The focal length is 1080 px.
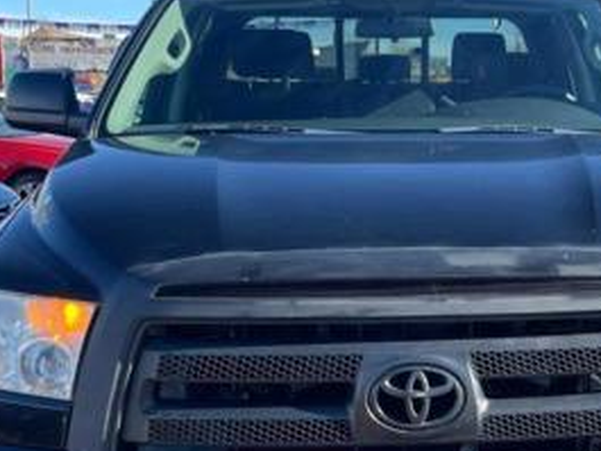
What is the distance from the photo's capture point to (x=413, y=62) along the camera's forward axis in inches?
136

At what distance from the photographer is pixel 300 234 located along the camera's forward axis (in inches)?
82.9

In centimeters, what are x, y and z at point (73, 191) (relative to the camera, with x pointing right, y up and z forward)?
(-50, 7, 253)

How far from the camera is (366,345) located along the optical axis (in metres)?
1.98

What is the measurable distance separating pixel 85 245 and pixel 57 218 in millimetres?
208

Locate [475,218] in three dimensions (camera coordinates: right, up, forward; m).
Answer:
(0.35, 0.01, 2.15)

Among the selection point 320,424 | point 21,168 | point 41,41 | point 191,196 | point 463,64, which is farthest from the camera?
point 41,41

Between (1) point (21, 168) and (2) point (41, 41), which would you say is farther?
(2) point (41, 41)

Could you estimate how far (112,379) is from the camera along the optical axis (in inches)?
80.4

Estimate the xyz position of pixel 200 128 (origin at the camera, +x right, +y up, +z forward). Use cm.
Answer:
(-28, 28, 320)

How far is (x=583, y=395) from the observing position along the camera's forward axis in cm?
199

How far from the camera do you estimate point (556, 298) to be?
1.98 m

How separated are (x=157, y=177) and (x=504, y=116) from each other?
116 centimetres

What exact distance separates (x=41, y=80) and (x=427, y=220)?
2.28m

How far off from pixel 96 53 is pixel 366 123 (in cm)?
5205

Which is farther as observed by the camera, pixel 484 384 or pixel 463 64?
pixel 463 64

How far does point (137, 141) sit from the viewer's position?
3064 mm

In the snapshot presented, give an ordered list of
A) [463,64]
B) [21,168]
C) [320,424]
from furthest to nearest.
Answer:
1. [21,168]
2. [463,64]
3. [320,424]

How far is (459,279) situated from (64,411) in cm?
77

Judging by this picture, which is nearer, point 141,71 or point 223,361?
point 223,361

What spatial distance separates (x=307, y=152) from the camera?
2701mm

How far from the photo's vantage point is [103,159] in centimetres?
279

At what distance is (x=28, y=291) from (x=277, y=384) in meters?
0.54
